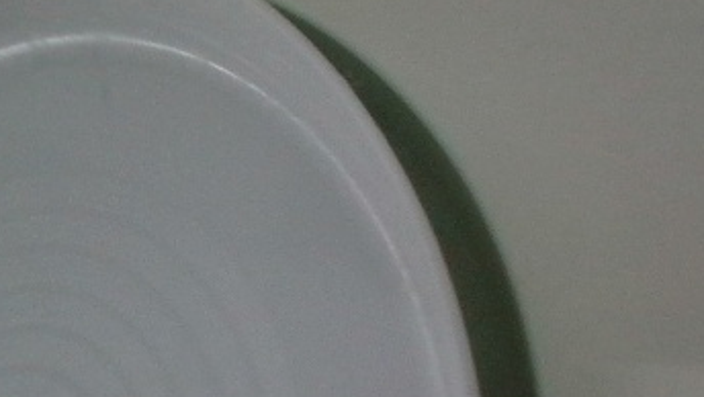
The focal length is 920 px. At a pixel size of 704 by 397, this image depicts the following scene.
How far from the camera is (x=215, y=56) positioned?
178mm

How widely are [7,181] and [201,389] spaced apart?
5.8 cm

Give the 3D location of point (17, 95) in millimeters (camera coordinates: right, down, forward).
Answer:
(-64, -19, 187)

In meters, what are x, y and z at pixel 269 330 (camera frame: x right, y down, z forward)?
(-0.014, 0.023, 0.159)

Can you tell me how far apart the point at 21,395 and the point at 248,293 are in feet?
0.16

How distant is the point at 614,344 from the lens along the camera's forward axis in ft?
0.54

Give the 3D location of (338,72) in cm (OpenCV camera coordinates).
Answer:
(-0.3, -2.6, 19.4)

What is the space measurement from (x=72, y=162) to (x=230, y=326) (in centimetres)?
4.6

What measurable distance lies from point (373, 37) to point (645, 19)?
5.5 centimetres

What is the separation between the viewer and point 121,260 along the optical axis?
17.2 centimetres

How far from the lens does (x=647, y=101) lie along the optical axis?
6.73 inches

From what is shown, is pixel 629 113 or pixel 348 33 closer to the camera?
pixel 629 113

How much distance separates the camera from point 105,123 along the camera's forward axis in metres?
0.18

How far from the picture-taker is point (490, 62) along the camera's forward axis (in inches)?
7.26

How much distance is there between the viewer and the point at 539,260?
172 millimetres

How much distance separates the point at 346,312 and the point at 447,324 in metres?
0.02

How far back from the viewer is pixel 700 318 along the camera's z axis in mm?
159

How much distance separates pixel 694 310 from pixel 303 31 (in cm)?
9.9

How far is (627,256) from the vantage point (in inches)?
6.53

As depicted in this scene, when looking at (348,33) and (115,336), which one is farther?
(348,33)

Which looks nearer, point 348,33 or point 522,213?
point 522,213
